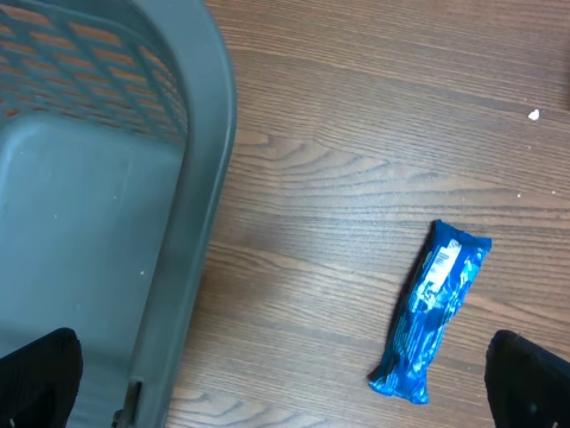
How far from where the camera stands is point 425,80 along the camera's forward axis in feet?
1.376

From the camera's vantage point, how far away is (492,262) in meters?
0.417

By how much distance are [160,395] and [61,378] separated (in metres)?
0.052

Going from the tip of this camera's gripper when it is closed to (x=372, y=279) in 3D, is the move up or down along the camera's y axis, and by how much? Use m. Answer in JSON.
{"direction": "down", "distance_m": 0.037}

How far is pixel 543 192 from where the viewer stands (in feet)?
1.375

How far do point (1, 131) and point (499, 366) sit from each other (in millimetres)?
475

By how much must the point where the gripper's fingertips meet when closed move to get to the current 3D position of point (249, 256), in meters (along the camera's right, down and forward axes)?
(-0.035, 0.011, 0.319)

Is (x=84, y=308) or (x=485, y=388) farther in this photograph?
(x=84, y=308)

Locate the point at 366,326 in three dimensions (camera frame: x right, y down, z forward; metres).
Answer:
(0.087, 0.121, 0.415)

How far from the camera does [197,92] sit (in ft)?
0.436

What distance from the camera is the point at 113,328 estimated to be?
40.8 centimetres

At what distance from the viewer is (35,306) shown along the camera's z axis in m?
0.407

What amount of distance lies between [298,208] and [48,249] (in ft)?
0.896

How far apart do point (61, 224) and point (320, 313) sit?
0.965 feet

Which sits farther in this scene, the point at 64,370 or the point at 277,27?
the point at 277,27

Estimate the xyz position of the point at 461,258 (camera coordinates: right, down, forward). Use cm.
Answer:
(17.6, 4.5, 38.7)

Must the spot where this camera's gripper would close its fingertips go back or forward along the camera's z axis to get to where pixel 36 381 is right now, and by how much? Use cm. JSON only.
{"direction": "back", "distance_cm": 1.7}

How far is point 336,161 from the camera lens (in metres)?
0.417

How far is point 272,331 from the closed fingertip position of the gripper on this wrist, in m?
0.332

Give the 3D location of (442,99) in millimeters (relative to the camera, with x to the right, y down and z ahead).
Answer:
(170, -124, 419)

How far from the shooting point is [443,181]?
1.371 ft

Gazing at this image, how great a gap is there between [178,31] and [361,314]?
1.151 feet

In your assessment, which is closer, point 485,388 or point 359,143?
point 485,388

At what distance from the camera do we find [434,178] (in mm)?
418

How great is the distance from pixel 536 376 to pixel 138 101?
297mm
